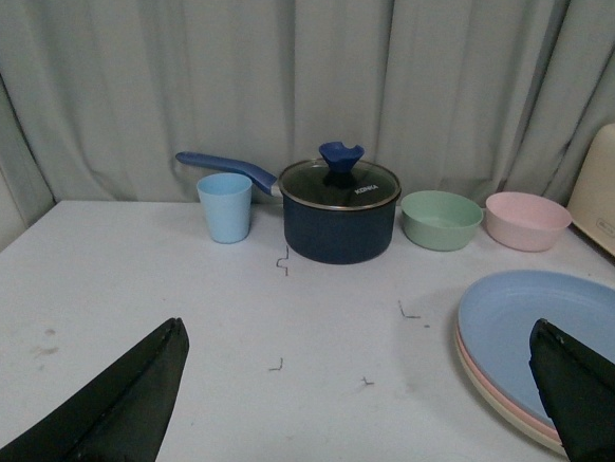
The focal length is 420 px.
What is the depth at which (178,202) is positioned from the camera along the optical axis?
2.386 feet

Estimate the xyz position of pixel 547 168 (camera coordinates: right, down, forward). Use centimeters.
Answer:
(38.5, -10.0, 66.7)

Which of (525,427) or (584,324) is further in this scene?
(584,324)

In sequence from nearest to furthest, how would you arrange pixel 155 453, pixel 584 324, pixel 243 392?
pixel 155 453 < pixel 243 392 < pixel 584 324

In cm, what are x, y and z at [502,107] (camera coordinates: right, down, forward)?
(28.4, -18.0, 60.9)

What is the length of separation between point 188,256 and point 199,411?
0.259m

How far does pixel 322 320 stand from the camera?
1.569 feet

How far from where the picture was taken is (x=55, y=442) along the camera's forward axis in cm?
6.3

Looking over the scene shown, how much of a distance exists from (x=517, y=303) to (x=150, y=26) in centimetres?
57.0

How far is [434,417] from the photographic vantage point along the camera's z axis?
1.210ft

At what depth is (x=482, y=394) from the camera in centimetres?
36.5

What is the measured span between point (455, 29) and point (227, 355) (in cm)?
48.6

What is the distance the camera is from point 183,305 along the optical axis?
0.502 meters

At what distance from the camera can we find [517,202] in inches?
26.50

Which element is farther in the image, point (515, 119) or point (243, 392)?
point (515, 119)

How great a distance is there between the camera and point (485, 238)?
2.123ft

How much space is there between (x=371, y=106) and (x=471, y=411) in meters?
0.417

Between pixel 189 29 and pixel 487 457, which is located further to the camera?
pixel 189 29

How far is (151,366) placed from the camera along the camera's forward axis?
8.2cm

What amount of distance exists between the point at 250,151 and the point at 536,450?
511mm

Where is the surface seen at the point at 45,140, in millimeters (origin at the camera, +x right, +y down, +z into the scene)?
(-397, -138, 640)

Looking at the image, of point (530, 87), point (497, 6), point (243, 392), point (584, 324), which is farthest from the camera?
point (530, 87)

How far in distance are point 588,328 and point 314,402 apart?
31.2 cm
